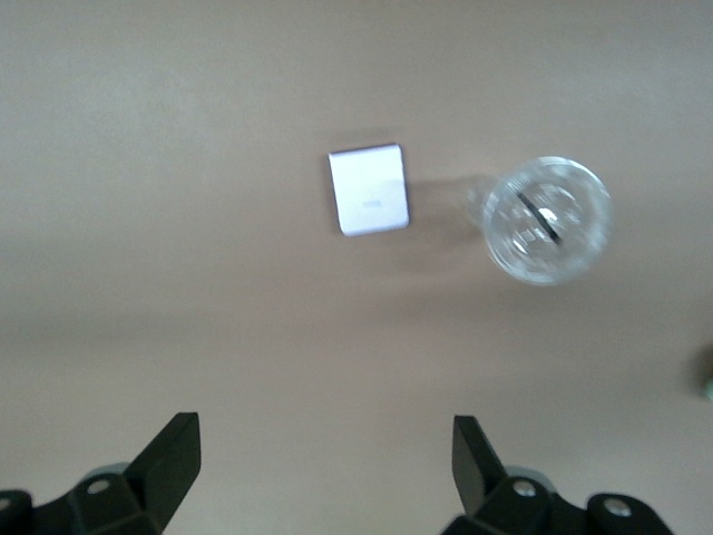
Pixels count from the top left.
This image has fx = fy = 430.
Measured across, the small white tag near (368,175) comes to 7.5 cm.
